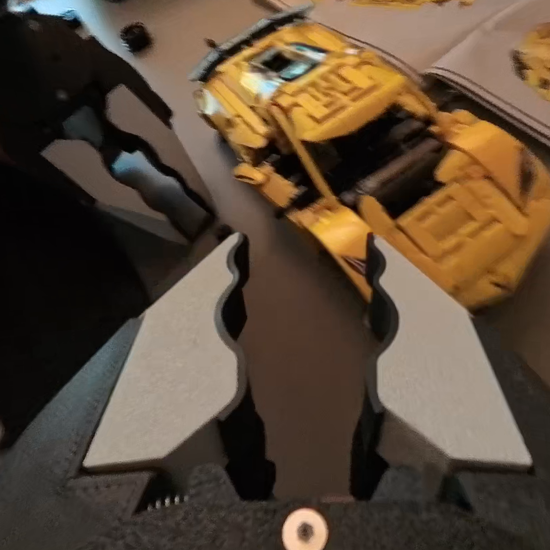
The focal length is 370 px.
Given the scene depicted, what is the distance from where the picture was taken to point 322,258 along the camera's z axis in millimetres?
245

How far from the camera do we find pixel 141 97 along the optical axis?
0.263 meters

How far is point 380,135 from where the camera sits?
0.228 m

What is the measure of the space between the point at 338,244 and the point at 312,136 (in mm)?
63

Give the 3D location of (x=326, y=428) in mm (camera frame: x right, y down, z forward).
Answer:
(29, 81, 196)

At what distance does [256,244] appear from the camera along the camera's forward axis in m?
0.266

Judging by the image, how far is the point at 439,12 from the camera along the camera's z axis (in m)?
0.315

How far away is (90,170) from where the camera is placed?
0.252 m

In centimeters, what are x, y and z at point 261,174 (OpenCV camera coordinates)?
(-0.7, -6.3, 23.7)

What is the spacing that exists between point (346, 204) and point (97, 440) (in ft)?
0.552

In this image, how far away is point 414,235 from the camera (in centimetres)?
18.7

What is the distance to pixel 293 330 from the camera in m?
0.228

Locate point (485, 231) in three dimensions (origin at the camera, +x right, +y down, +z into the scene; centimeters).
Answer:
(10.9, -2.2, 18.0)

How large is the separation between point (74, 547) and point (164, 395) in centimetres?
2.6

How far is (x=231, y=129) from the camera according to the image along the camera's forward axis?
0.269m
